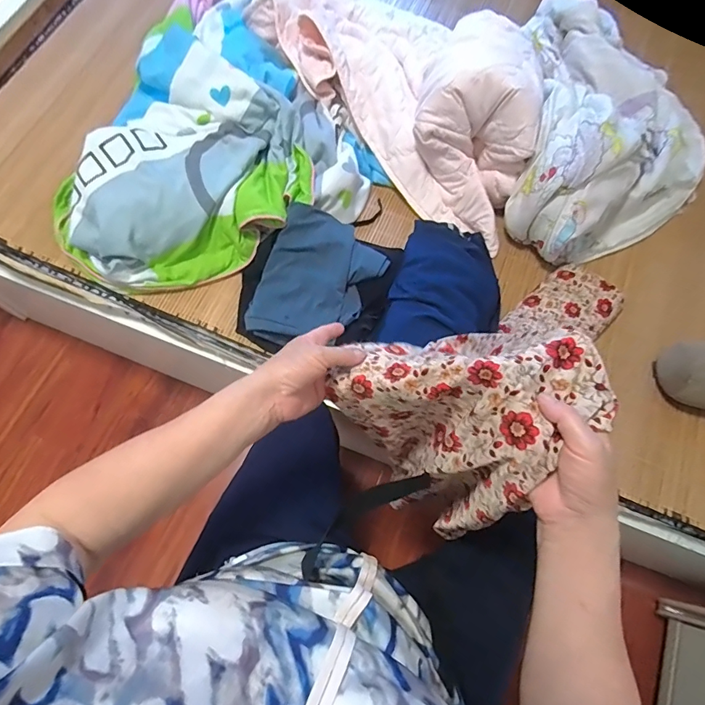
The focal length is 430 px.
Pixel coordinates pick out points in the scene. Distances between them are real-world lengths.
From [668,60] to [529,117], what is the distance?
64.6 centimetres

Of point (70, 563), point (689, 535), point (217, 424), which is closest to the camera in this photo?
point (70, 563)

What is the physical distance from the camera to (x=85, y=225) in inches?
29.41

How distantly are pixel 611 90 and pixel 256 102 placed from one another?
68.1 centimetres

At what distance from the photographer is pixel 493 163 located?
0.836 m

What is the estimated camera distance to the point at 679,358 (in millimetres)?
718

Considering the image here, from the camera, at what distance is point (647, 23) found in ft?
3.584

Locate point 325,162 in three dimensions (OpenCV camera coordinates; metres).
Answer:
(-0.052, -0.352, 0.835)

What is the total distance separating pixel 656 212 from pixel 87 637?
1.061 metres

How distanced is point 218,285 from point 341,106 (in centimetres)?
42.1

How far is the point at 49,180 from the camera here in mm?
894

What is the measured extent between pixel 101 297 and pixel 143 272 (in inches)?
4.34

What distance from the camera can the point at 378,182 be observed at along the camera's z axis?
0.904 meters

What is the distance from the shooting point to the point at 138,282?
2.554ft

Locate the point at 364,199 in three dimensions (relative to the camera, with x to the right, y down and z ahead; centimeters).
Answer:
(2.2, -30.2, 88.8)

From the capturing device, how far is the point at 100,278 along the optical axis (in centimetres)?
79.9

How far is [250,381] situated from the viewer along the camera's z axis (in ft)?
1.348

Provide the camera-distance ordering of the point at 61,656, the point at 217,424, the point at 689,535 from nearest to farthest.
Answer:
the point at 61,656, the point at 217,424, the point at 689,535

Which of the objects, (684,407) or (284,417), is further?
(684,407)

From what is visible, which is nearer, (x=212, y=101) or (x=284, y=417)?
(x=284, y=417)

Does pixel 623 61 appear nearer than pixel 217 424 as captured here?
No

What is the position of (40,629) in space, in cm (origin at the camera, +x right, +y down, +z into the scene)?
(-17.4, 15.5, 22.7)

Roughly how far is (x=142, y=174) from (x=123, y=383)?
654mm
